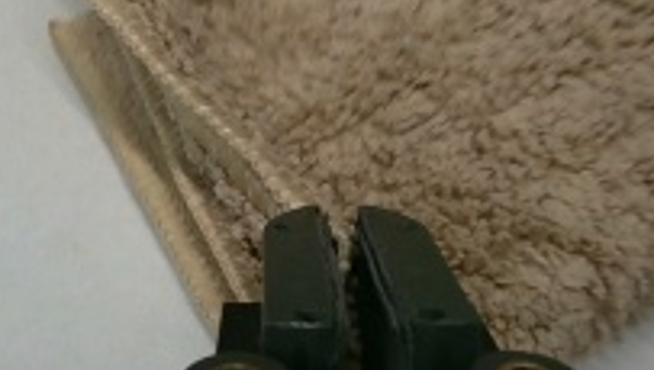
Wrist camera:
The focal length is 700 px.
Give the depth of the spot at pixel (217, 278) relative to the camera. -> 112 millimetres
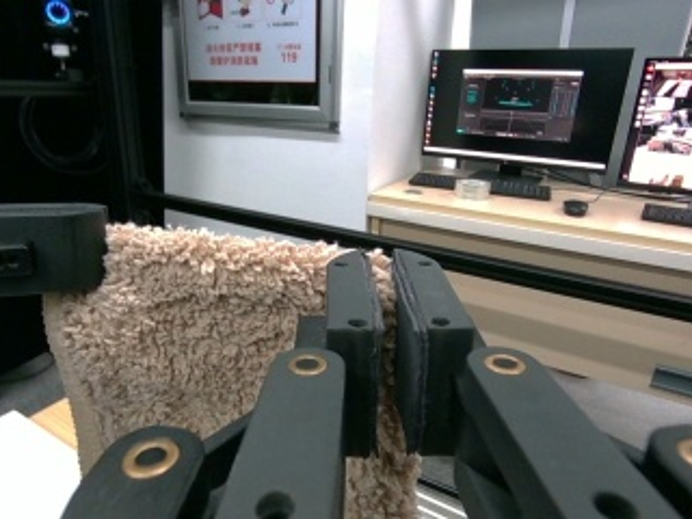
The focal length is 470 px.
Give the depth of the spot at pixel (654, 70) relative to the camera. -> 1296 millimetres
